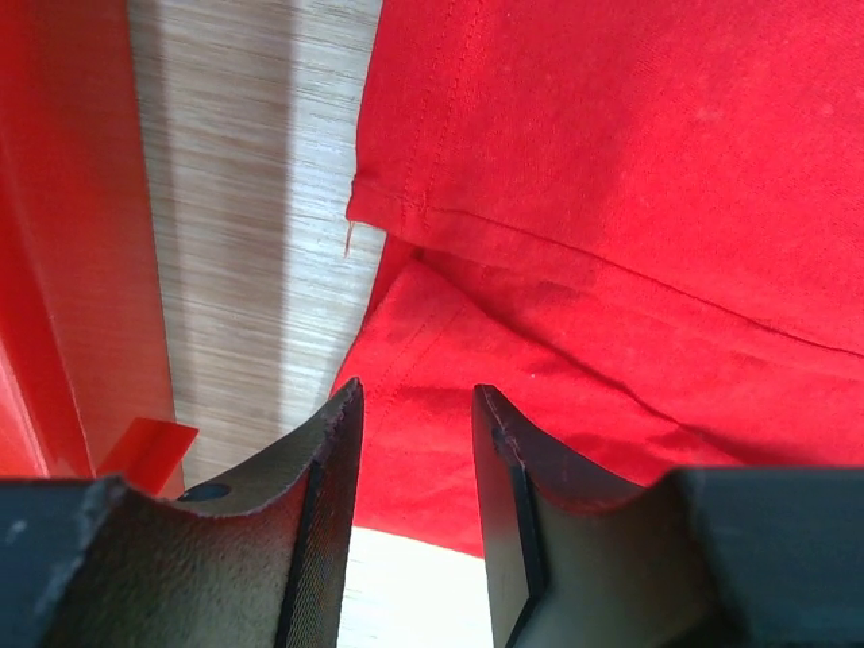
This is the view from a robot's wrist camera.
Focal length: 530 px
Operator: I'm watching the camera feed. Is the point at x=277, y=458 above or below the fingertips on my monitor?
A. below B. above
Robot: A
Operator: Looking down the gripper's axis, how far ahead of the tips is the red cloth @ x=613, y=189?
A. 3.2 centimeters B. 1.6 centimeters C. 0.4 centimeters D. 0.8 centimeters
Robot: A
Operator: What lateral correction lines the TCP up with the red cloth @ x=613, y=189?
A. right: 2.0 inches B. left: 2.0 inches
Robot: A
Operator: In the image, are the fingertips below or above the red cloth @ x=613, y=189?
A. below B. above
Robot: A
